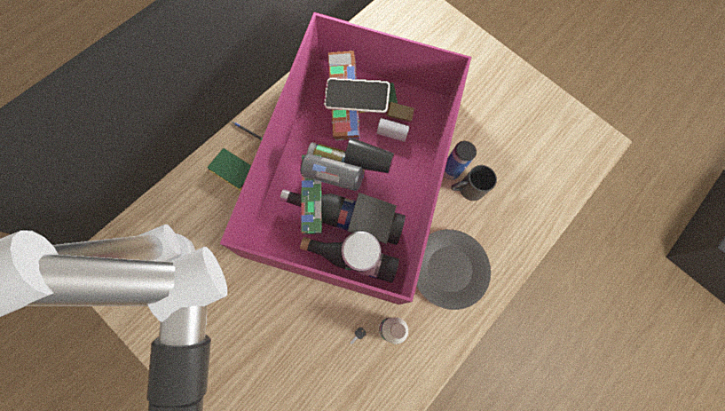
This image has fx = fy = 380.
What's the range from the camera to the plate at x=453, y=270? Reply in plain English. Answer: I'd say 37.1 inches.
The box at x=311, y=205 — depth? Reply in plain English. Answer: 34.5 inches, roughly.
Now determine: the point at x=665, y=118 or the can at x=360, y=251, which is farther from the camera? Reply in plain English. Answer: The point at x=665, y=118 lies farther out.
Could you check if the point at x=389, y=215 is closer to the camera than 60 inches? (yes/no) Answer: Yes.
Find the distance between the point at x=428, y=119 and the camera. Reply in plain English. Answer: About 41.7 inches.
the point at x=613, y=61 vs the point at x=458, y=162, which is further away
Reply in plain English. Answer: The point at x=613, y=61.
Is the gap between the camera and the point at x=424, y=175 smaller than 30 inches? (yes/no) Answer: No.
